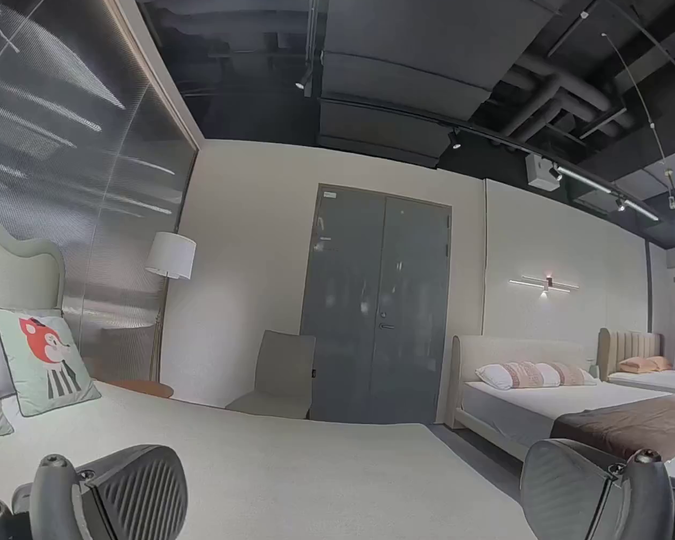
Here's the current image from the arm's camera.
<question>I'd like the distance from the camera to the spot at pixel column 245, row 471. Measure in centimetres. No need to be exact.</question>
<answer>The spot at pixel column 245, row 471 sits about 69 centimetres away.</answer>
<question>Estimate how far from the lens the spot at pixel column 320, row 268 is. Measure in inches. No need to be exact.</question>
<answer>Roughly 117 inches from the viewpoint.</answer>
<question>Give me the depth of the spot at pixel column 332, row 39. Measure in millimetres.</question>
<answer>I'd estimate 1761 millimetres.</answer>
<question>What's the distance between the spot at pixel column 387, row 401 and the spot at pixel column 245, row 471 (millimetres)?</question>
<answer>That's roughly 2368 millimetres.</answer>
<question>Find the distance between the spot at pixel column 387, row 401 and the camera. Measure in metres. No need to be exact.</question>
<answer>I'd say 2.81 metres.</answer>
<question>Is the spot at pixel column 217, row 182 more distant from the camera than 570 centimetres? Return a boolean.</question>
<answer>false</answer>
